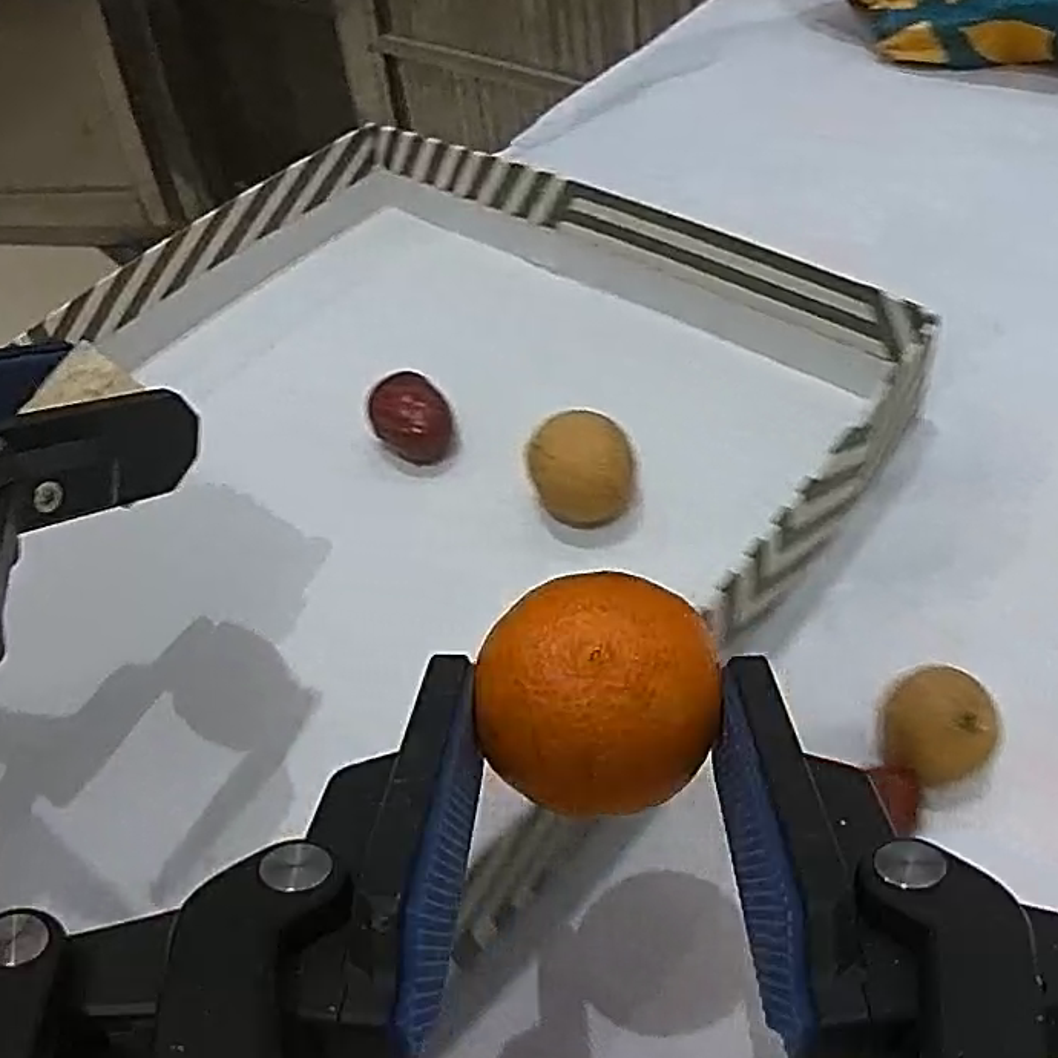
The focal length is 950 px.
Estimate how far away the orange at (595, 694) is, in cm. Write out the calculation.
Real span ≈ 3.0 cm
Edges: (474, 694), (719, 694)
Span in pixels = 719 - 474 = 245 px
Distance from the camera = focal length * real span / span in pixels = 950 * 3.0 / 245 = 11.6 cm
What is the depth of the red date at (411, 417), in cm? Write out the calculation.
Real span ≈ 2.7 cm
Edges: (377, 383), (447, 453)
Span in pixels = sqrt((447 - 377)^2 + (453 - 383)^2) = 99 px
Distance from the camera = focal length * real span / span in pixels = 950 * 2.7 / 99 = 25.9 cm
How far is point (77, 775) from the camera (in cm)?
19.1
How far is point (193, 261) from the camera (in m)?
0.301
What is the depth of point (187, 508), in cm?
25.1
